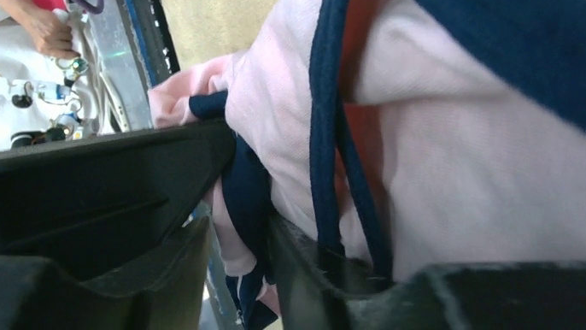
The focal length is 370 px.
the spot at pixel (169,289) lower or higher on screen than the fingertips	lower
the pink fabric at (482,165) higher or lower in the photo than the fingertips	higher
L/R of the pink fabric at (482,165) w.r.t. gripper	right
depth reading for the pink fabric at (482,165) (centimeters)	6
